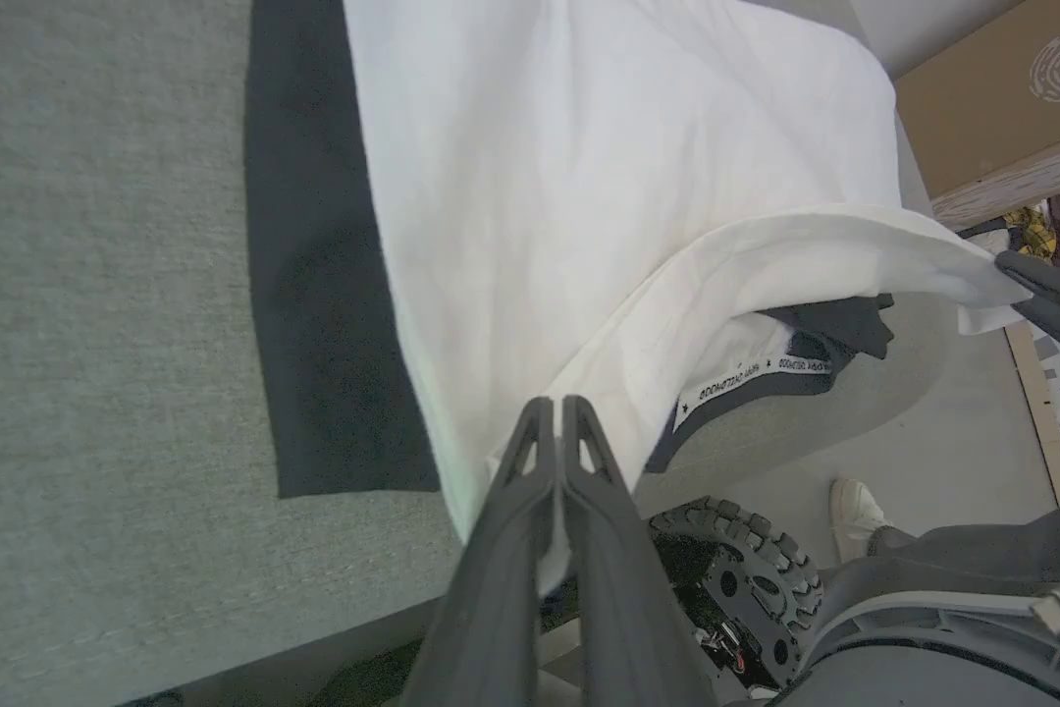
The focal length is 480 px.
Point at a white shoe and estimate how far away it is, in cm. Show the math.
Location: (859, 518)
Endpoints: (832, 522), (880, 510)
Size in the image = sqrt((880 - 832)**2 + (522 - 510)**2) = 49 px
Physical size ~ 9.4 cm
Distance from the camera = focal length * physical size / size in the image = 480 * 9.4 / 49 = 92.1 cm
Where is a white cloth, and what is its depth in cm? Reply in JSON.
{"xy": [632, 148], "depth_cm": 17.3}
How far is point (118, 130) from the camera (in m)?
0.114
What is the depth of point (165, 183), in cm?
11.9
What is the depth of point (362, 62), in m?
0.132
